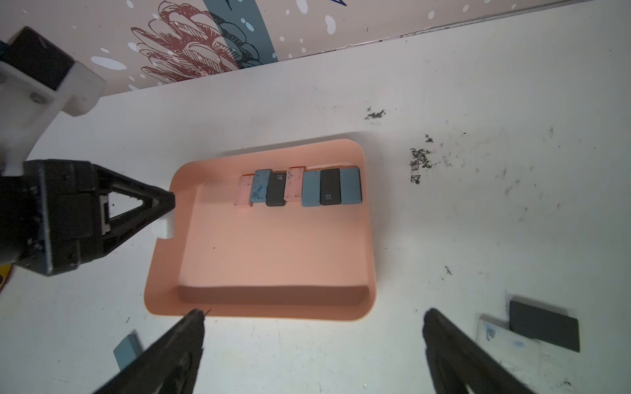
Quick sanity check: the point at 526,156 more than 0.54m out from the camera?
No.

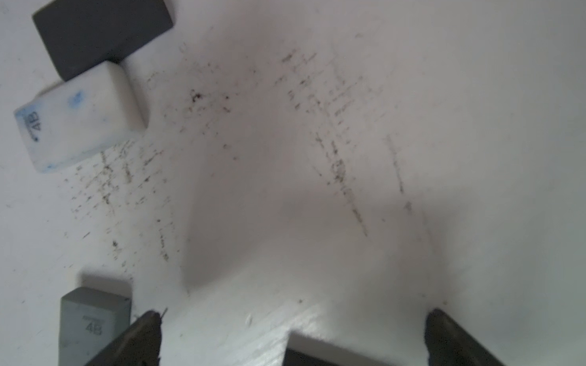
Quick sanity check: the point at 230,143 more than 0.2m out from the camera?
No.

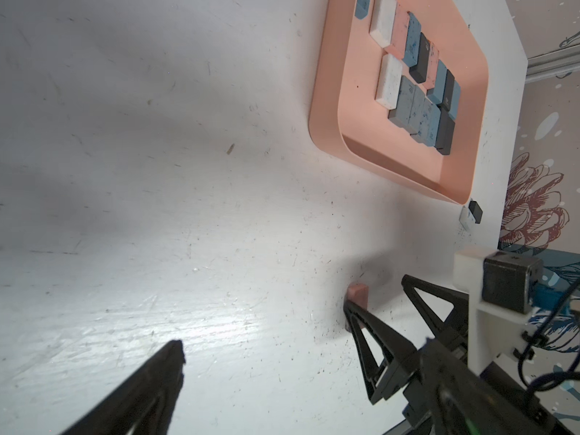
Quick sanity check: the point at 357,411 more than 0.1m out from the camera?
Yes.

